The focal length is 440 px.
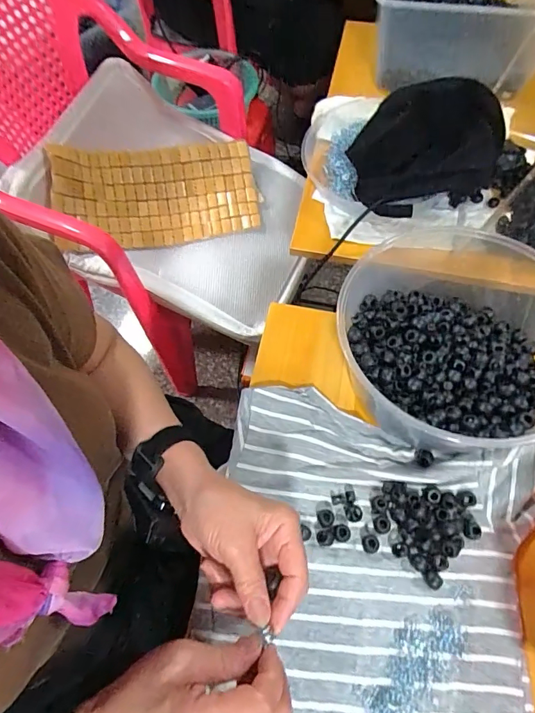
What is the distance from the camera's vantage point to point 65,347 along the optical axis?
0.341m

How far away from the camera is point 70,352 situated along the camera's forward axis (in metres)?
0.349

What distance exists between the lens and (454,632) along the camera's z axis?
36.9 cm

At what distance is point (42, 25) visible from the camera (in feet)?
2.478

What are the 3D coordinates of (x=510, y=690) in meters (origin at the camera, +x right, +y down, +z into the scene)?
(0.192, 0.265, 0.351)

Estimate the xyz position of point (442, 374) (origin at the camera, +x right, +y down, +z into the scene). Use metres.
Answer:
(0.174, 0.018, 0.441)

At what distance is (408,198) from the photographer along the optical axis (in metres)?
0.562

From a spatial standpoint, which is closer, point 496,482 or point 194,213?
point 496,482

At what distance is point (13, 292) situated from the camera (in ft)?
0.923

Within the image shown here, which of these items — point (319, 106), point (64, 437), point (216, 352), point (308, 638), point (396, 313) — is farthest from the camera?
point (216, 352)

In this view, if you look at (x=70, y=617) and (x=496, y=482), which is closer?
(x=70, y=617)

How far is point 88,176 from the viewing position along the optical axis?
2.620 ft

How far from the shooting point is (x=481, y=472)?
1.384 ft

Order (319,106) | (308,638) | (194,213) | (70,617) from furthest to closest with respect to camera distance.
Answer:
(194,213) → (319,106) → (308,638) → (70,617)

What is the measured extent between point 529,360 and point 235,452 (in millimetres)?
310

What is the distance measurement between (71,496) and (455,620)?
32.5 cm

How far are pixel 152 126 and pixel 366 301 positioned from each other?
0.674 m

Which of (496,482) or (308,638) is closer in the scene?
(308,638)

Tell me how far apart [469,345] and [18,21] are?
875 millimetres

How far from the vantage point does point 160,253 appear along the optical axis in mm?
825

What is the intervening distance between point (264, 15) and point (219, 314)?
2.438 feet

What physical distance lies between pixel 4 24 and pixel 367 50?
2.211 ft

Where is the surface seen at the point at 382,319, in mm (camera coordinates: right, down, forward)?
(119, -38, 460)
